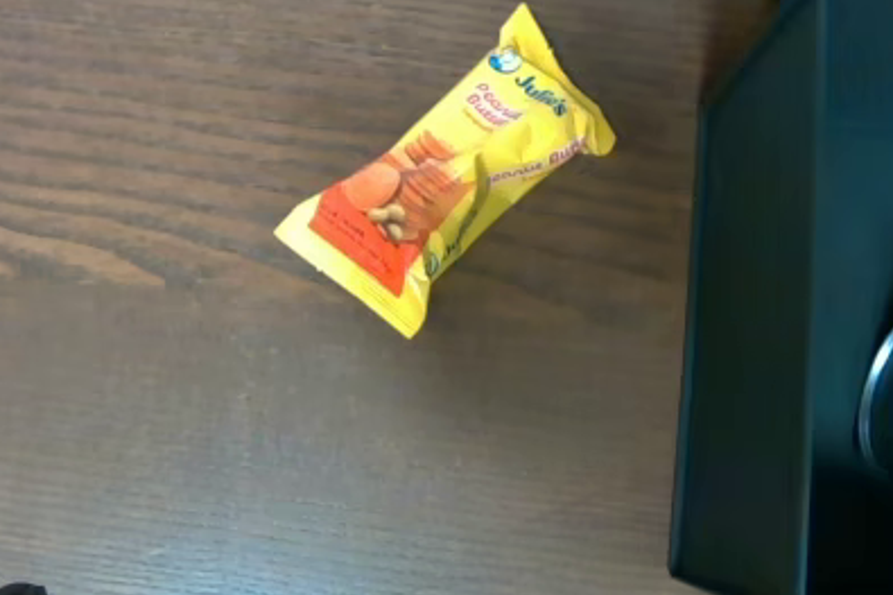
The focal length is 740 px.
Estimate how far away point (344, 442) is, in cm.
27.2
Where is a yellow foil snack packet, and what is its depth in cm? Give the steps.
Position in the image: (389, 227)
Opposite edges: (342, 283), (564, 74)
Apparent size = sqrt((564 - 342)**2 + (283 - 74)**2) = 305 px
Real size ~ 11.0 cm
Depth = focal length * real size / apparent size = 740 * 11.0 / 305 = 26.7 cm
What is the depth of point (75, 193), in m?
0.288
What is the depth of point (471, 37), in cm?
29.4
